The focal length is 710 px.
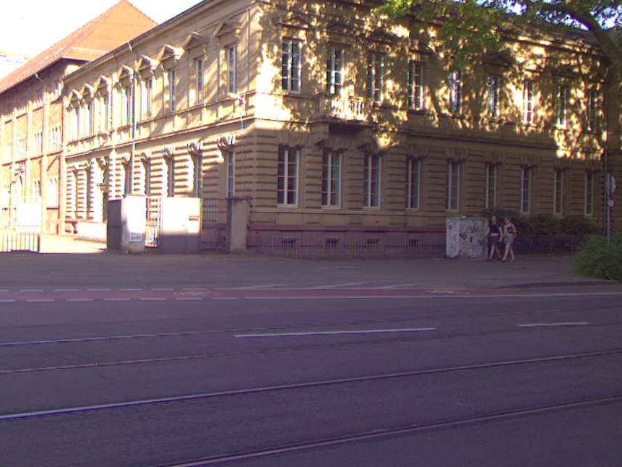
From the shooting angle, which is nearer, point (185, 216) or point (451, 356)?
point (451, 356)

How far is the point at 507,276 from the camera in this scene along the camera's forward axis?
19904mm

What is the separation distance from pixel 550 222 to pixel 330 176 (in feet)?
37.4

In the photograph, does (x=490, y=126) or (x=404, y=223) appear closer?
(x=404, y=223)

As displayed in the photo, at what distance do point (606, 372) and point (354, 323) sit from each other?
3566mm

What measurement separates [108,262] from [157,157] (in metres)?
14.9

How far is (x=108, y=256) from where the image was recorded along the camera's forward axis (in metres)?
21.4

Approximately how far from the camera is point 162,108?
3361 cm

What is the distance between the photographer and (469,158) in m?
34.9

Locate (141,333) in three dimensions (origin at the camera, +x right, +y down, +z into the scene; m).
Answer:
(-2.11, 1.21, 8.69)

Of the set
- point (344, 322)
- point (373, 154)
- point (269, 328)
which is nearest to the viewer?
point (269, 328)

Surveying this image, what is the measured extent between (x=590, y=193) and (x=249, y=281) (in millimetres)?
29462

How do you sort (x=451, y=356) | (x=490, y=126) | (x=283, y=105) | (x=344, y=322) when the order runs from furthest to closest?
1. (x=490, y=126)
2. (x=283, y=105)
3. (x=344, y=322)
4. (x=451, y=356)

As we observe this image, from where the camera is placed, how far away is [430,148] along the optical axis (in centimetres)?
3345

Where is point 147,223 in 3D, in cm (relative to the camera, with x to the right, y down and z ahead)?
(-707, -43, 2994)

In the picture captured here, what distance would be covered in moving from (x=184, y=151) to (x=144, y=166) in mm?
5366

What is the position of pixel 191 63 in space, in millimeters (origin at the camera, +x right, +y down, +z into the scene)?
(-5415, -7360, 31420)

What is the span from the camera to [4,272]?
16.2 meters

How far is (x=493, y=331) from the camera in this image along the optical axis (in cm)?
1014

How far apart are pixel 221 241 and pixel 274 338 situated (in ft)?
68.3

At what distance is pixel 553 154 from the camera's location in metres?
38.6

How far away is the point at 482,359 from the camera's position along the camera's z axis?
8.24m

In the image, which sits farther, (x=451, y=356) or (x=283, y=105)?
(x=283, y=105)
